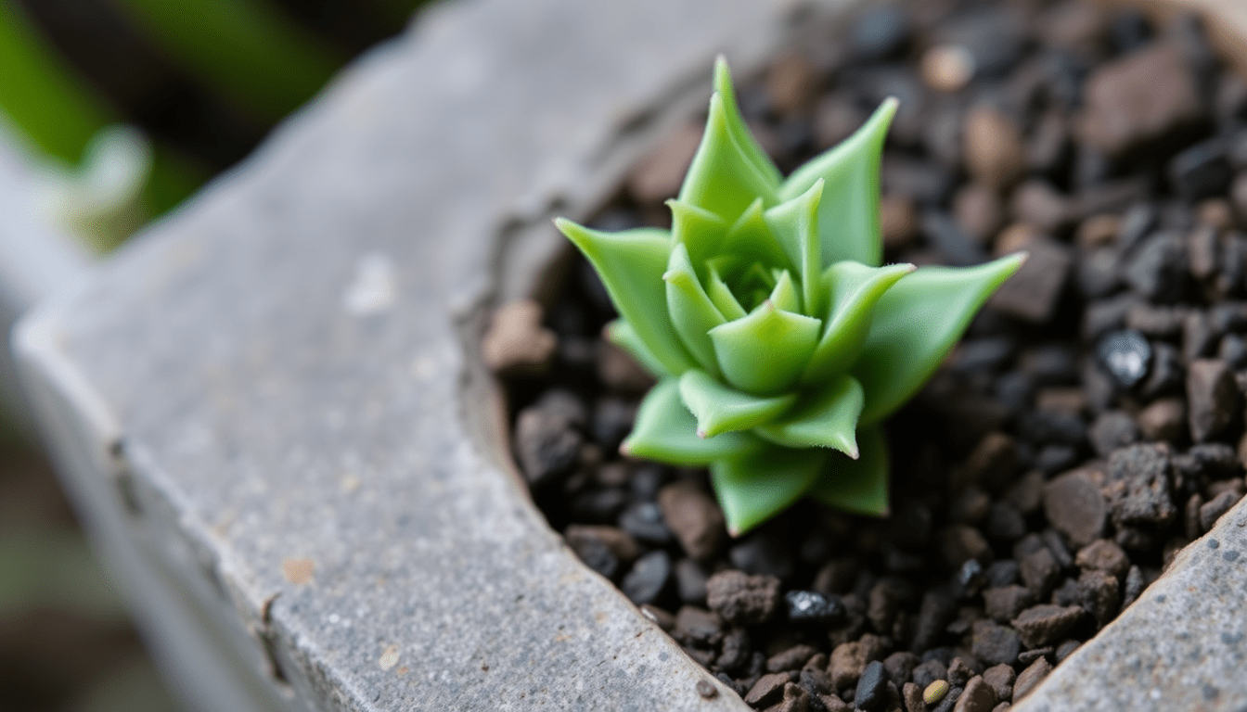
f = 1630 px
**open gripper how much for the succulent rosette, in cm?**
roughly 5.0 cm

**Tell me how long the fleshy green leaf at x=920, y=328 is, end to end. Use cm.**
roughly 2.6 cm

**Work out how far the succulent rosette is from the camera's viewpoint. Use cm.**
roughly 17.0 cm

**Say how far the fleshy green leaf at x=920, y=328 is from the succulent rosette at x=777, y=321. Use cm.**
roughly 2.2 cm

